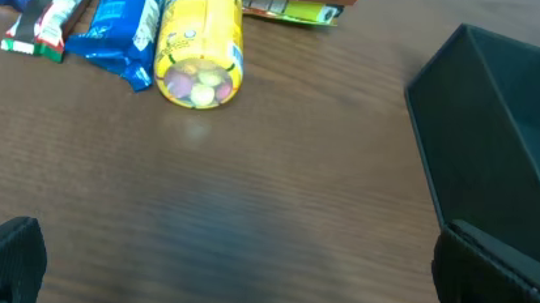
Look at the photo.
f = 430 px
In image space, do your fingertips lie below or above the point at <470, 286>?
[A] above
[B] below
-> [A]
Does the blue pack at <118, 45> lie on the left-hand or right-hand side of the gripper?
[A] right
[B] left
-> [B]
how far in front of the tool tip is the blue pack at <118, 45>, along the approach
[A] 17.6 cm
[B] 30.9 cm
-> [A]
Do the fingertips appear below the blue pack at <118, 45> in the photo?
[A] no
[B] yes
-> [B]
